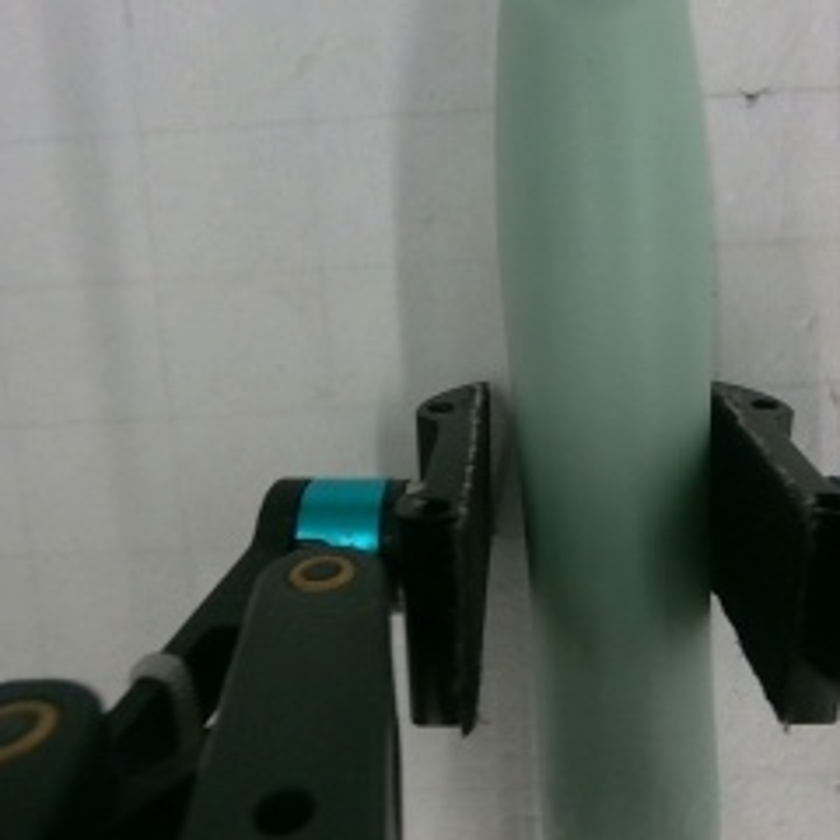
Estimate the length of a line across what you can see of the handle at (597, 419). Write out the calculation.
Physical span ~ 2.1 cm
Endpoints: (516, 419), (705, 419)
Span in the image = 705 - 516 = 189 px
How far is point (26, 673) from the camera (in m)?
0.119
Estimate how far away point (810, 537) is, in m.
0.068
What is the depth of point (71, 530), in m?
0.116
